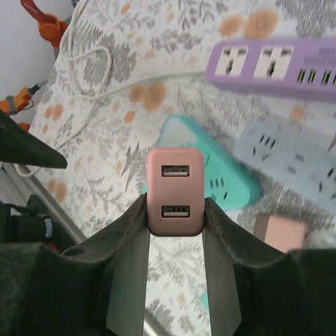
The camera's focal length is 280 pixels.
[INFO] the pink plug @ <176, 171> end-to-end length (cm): 4
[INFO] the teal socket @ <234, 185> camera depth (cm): 27
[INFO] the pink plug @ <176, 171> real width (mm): 25
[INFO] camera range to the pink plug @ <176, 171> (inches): 5
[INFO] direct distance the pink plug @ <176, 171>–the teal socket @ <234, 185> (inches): 6
